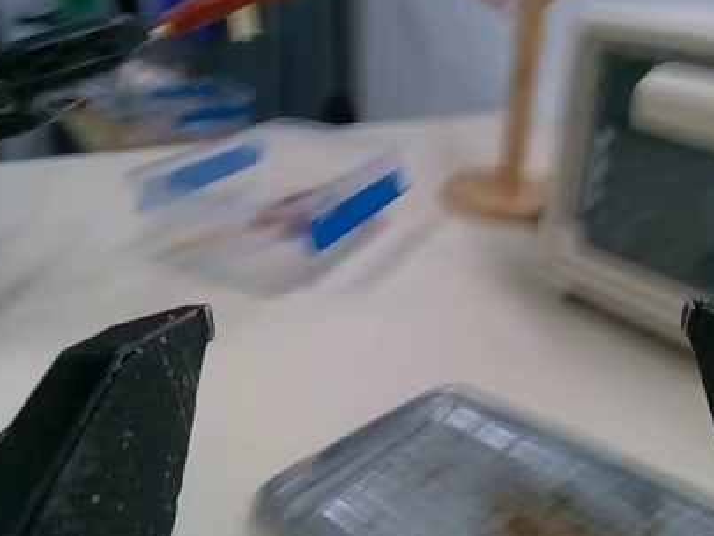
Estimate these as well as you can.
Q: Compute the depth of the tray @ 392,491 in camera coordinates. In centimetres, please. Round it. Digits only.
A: 29
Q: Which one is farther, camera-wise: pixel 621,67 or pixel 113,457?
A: pixel 621,67
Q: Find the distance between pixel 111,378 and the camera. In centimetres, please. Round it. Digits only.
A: 7
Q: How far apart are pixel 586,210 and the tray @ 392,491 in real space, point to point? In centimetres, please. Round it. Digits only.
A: 23
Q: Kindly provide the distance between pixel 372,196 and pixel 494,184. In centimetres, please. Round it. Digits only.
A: 19
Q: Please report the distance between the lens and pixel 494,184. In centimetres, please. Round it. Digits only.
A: 65
